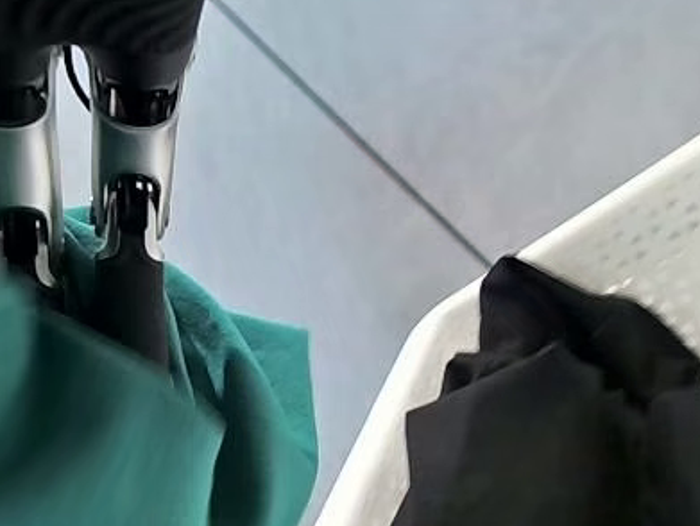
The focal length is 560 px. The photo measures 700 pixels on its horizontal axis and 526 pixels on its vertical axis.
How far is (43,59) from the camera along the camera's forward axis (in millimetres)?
72

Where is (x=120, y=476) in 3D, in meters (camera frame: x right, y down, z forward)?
(-0.030, 0.028, 0.069)

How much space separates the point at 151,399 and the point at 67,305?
0.91 inches

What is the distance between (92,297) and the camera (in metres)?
0.09

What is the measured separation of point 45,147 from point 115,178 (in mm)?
20

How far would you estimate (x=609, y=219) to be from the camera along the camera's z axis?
293 millimetres

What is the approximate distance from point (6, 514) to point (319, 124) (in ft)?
1.84

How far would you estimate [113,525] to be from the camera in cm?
7.2

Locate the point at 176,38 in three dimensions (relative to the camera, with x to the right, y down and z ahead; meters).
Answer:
(-0.023, -0.030, 0.073)

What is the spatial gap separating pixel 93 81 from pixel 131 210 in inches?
0.90

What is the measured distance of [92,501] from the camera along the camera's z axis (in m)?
0.07

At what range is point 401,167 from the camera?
58.4 centimetres

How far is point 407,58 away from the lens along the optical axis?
556mm

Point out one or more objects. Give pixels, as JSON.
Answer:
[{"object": "black garment", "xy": [586, 439]}]

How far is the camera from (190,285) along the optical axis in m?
0.11
